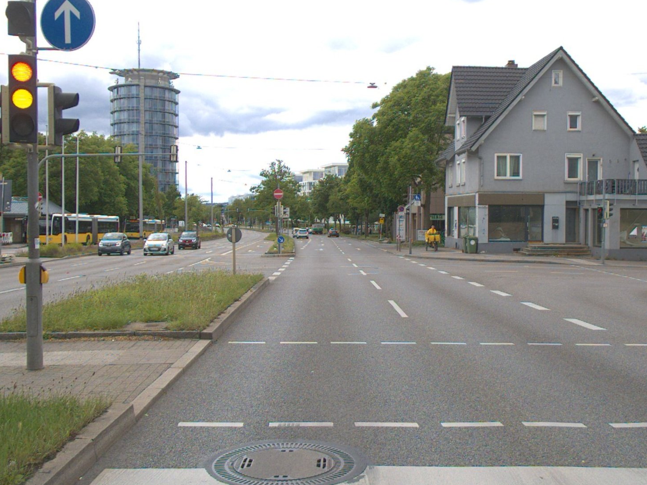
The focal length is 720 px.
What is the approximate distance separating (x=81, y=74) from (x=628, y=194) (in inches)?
1460

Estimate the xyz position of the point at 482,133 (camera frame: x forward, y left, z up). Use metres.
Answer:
(42.91, -9.63, 6.26)

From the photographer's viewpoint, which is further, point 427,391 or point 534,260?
point 534,260

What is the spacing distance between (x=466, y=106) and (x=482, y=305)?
110ft

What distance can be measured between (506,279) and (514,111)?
2256cm

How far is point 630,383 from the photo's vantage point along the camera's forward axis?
741cm

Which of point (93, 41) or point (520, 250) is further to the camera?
point (520, 250)

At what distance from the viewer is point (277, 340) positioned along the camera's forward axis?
10.1 m

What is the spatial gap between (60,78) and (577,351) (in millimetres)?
7045

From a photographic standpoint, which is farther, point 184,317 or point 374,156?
point 374,156

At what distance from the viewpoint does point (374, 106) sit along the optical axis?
6479 centimetres

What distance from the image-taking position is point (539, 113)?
43337 mm

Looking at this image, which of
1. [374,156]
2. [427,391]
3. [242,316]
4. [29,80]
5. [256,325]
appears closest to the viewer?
[427,391]

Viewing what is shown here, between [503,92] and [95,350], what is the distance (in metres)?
42.4

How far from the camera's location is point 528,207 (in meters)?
43.7

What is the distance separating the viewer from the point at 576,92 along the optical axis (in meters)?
43.4

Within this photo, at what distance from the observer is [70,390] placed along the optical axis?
673 centimetres

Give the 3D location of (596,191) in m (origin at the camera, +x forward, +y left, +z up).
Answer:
(40.99, -15.82, 2.79)

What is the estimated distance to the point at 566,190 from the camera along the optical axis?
143 feet

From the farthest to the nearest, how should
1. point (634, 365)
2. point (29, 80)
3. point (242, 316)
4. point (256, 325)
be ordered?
1. point (242, 316)
2. point (256, 325)
3. point (634, 365)
4. point (29, 80)

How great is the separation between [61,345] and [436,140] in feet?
173

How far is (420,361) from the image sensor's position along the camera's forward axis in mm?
8559

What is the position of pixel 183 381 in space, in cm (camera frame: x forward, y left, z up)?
(734, 142, -135)
